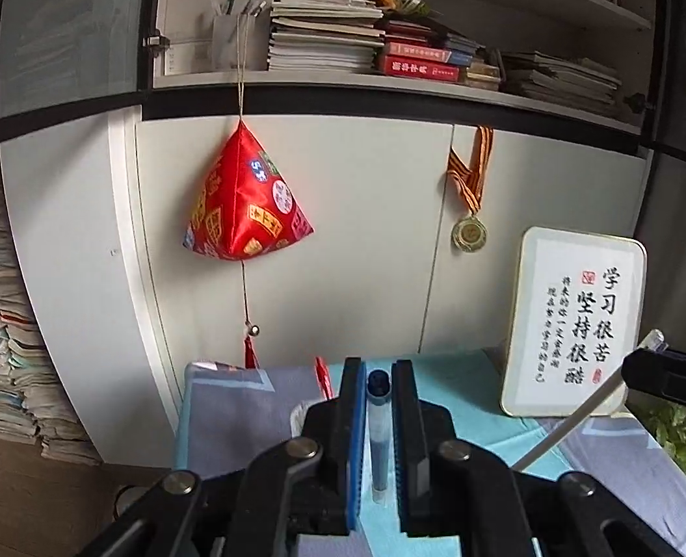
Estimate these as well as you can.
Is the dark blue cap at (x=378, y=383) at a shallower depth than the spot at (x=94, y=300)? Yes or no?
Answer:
yes
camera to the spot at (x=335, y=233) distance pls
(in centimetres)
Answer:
67
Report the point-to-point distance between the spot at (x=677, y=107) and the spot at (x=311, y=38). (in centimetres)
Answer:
79
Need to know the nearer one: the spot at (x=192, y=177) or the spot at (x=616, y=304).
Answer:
spot at (x=616, y=304)
